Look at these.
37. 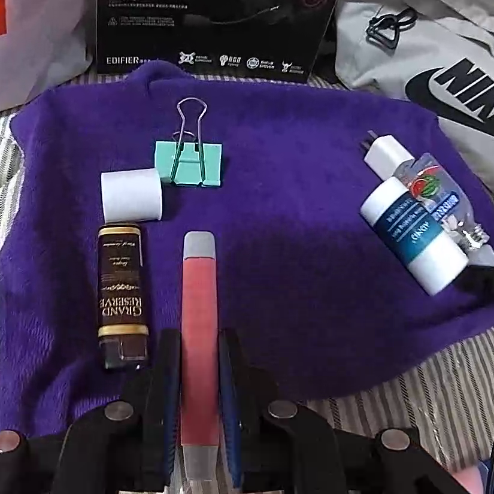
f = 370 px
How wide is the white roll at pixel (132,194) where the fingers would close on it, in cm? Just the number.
3.1
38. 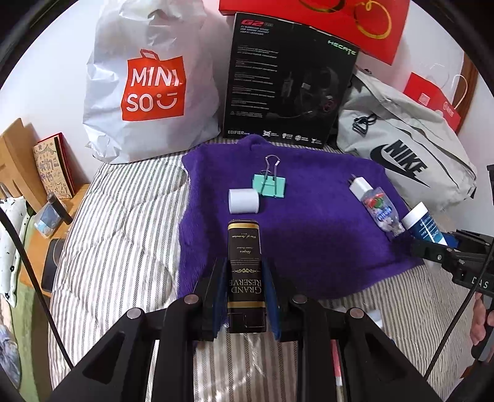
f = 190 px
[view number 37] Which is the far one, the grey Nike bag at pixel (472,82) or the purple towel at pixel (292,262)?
grey Nike bag
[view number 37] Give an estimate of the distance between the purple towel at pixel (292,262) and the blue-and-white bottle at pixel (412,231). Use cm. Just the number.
7.8
